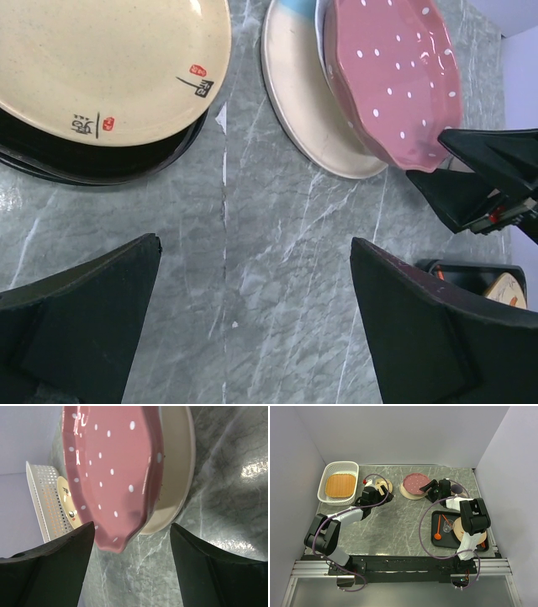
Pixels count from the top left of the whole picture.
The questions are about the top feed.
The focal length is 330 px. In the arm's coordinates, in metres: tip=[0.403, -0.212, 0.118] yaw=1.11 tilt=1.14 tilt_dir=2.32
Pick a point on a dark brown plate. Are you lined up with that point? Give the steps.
Dark brown plate: pixel (109, 168)
Going straight down, the gripper lands at: (171, 243)
Error right in the image ≈ -0.050 m
Error up in the image ≈ 0.040 m
Image right, in the arm's axes = (cos(yaw), sin(yaw)) = (cos(1.11), sin(1.11)) = (0.445, 0.896)
Image up, in the arm's axes = (-sin(yaw), cos(yaw)) = (-0.896, 0.445)
Move = error right × image right + error up × image up = -0.050 × (0.445, 0.896) + 0.040 × (-0.896, 0.445) = (-0.058, -0.027) m
Goal = tip + move = (0.403, -0.212) + (-0.058, -0.027) = (0.345, -0.239) m
Distance to move = √((-0.058)² + (-0.027)²) = 0.064 m
Lined up (within 0.02 m)? 0.064 ≥ 0.02, so no
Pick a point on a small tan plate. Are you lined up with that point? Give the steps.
Small tan plate: pixel (101, 59)
Going straight down, the gripper lands at: (171, 243)
Error right in the image ≈ -0.058 m
Error up in the image ≈ 0.104 m
Image right, in the arm's axes = (cos(yaw), sin(yaw)) = (cos(1.11), sin(1.11)) = (0.445, 0.896)
Image up, in the arm's axes = (-sin(yaw), cos(yaw)) = (-0.896, 0.445)
Move = error right × image right + error up × image up = -0.058 × (0.445, 0.896) + 0.104 × (-0.896, 0.445) = (-0.119, -0.006) m
Goal = tip + move = (0.403, -0.212) + (-0.119, -0.006) = (0.284, -0.218) m
Distance to move = √((-0.119)² + (-0.006)²) = 0.119 m
Lined up (within 0.02 m)? 0.119 ≥ 0.02, so no
